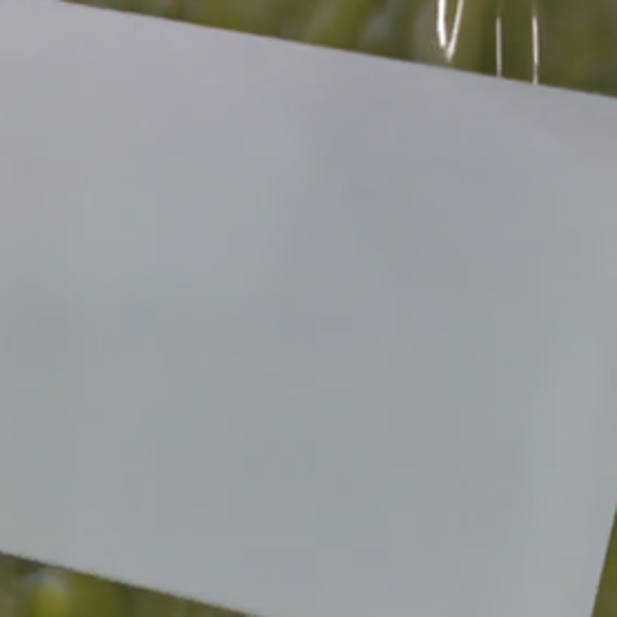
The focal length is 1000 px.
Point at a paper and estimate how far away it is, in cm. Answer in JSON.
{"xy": [243, 370], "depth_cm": 38.3}
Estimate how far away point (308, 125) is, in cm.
38.2
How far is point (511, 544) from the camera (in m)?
0.374
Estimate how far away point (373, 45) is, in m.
0.382
